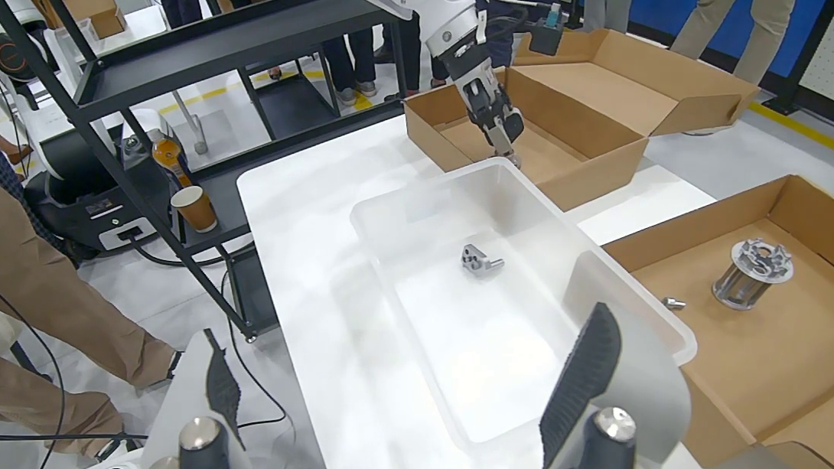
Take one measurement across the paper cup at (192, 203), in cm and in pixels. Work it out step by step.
True size ≈ 11.6 cm
Opposite edges: (180, 190), (215, 226)
Size in pixels = √((215 − 180)² + (226 − 190)²) = 50 px
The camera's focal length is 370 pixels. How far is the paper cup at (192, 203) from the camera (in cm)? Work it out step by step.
Depth = focal length × true size ÷ size in pixels = 370 × 11.6 ÷ 50 = 85.8 cm
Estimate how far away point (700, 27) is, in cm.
144.9
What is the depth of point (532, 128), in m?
0.649
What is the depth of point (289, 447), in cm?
99.5
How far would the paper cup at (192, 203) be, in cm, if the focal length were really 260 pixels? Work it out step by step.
Depth = focal length × true size ÷ size in pixels = 260 × 11.6 ÷ 50 = 60.3 cm
